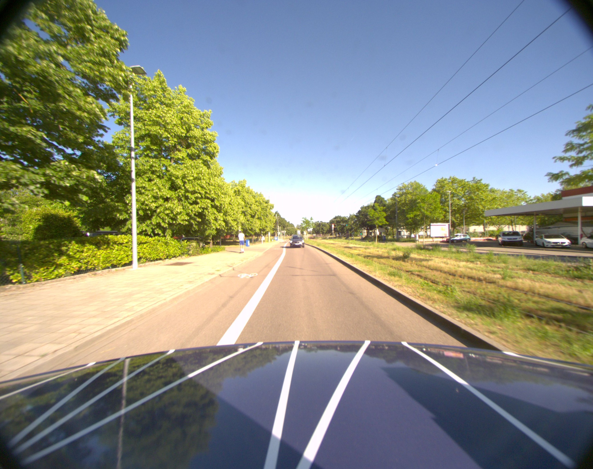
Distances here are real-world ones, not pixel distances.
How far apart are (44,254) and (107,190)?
4.76 meters

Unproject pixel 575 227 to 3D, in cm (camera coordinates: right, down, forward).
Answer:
(3184, -102, 2388)

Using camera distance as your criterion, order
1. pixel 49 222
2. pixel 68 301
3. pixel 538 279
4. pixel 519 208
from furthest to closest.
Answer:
pixel 519 208, pixel 49 222, pixel 538 279, pixel 68 301

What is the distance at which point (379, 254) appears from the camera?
1589 cm

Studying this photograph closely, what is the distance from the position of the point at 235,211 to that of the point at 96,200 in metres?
10.5

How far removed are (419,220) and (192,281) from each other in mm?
49263

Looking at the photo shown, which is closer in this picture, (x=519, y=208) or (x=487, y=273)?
(x=487, y=273)

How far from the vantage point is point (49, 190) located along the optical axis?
5.02 metres

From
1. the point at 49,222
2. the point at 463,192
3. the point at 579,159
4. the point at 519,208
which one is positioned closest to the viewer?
the point at 579,159

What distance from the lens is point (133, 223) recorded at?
899 centimetres

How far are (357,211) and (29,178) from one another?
79427mm

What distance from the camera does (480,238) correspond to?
4195 cm

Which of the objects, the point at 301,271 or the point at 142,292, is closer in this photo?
the point at 142,292

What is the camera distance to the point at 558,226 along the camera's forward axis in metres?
25.4

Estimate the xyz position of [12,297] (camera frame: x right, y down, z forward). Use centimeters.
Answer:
(-728, 154, 531)

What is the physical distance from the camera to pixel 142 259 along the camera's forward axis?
9.88m

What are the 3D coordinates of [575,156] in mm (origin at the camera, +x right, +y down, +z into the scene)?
(9986, -2880, 7476)

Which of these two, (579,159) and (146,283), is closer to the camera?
(146,283)

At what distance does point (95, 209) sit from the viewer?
934 cm

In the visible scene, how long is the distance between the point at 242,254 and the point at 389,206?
50141 mm

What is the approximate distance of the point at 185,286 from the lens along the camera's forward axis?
22.0ft

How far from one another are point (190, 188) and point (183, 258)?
465 cm

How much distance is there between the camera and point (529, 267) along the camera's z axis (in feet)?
29.6
